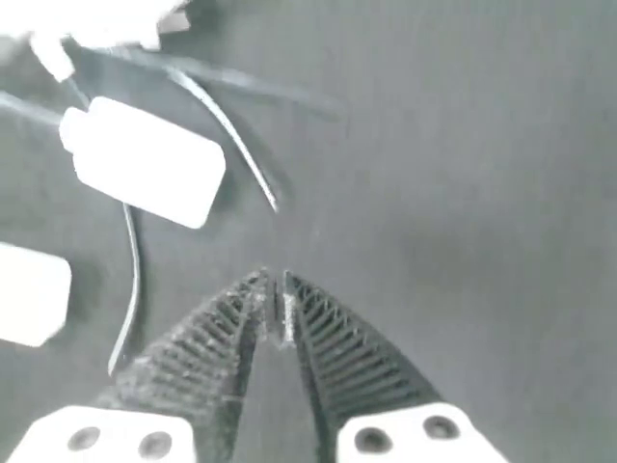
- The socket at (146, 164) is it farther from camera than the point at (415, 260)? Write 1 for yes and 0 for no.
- 0
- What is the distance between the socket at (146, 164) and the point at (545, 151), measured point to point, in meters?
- A straight line from the socket at (146, 164) to the point at (545, 151) would be 0.171 m long.
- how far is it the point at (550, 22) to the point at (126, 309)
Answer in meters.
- Measured point to point, the point at (550, 22) and the point at (126, 309) are 0.222 m apart.
